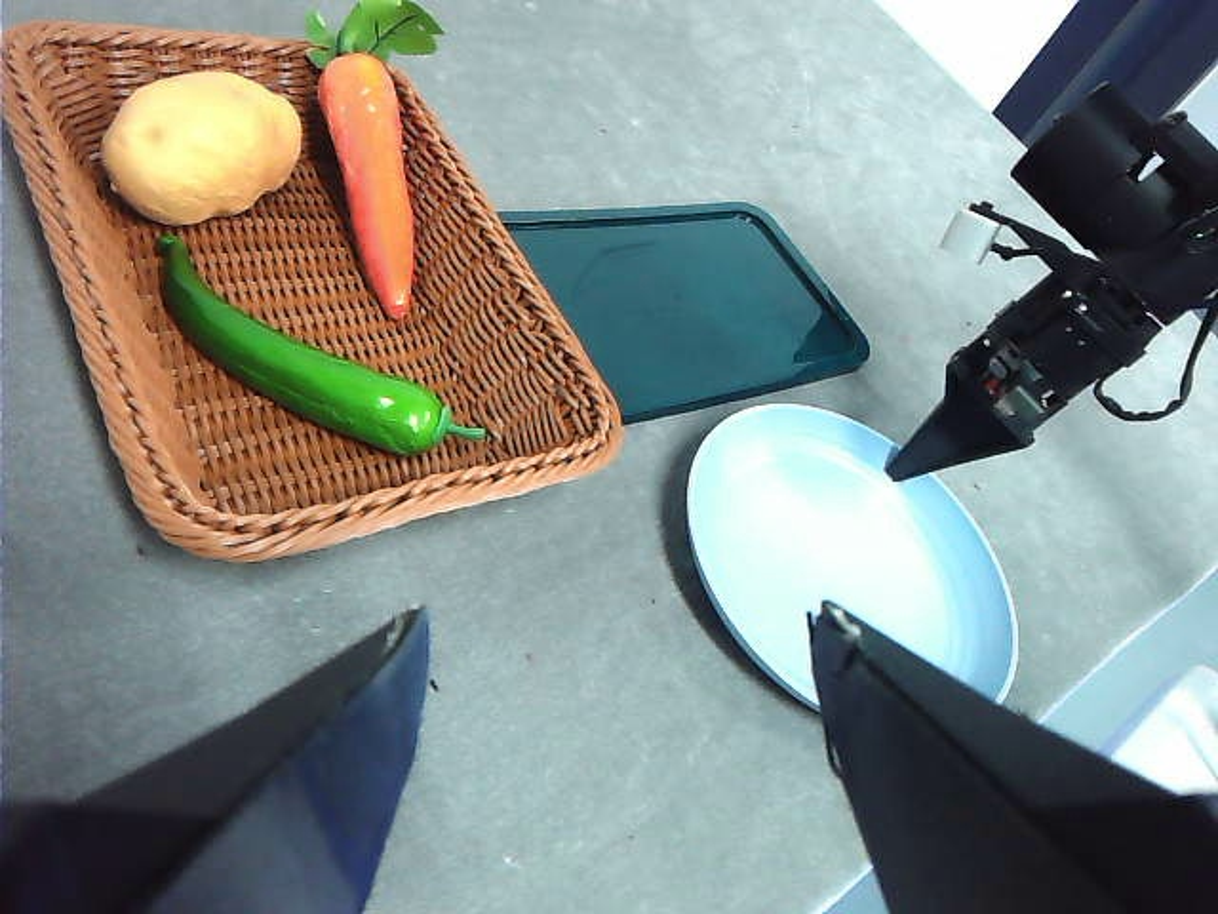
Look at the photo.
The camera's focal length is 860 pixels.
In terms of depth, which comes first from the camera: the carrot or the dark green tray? The carrot.
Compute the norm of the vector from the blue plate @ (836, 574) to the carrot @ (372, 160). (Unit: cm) 32.4 centimetres.
